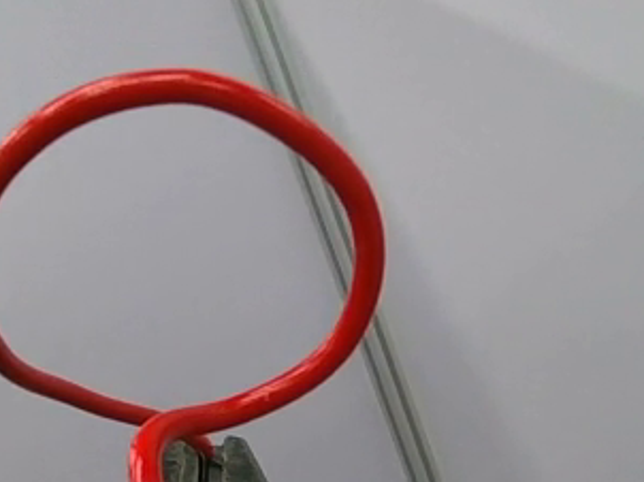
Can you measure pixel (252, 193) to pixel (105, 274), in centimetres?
20 cm.
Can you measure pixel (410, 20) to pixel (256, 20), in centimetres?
21 cm.
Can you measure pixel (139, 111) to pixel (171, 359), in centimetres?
26 cm.
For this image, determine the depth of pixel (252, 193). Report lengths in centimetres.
94 cm.
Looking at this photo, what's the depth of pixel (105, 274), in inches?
33 in.
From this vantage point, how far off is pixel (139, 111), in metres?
0.89 m.
